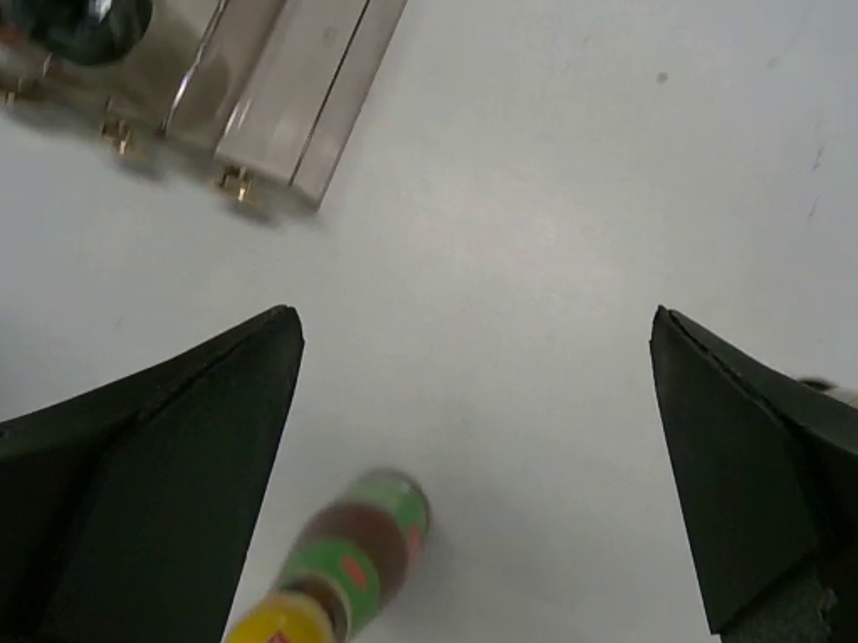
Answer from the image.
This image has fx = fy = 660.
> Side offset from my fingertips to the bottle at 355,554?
2.0in to the left.
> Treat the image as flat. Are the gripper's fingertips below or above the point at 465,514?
Above.
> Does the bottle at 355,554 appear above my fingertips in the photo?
No.
